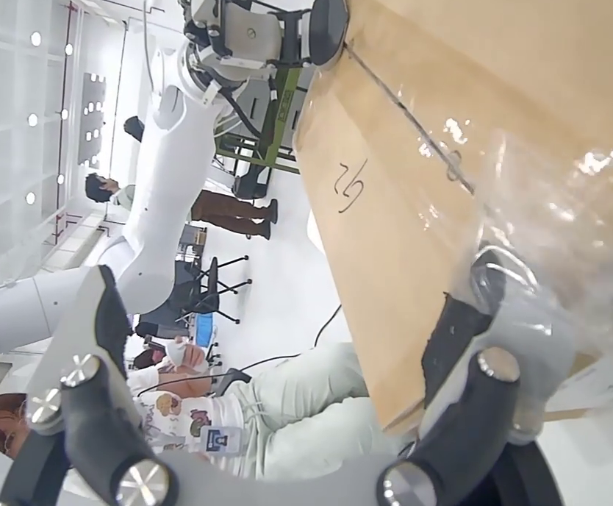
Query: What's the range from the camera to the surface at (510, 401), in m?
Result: 0.069
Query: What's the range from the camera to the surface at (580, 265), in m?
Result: 0.105
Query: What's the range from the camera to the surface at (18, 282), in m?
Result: 0.439
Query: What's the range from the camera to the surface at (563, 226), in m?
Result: 0.108
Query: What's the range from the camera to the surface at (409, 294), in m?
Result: 0.168
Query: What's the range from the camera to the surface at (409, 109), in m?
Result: 0.186
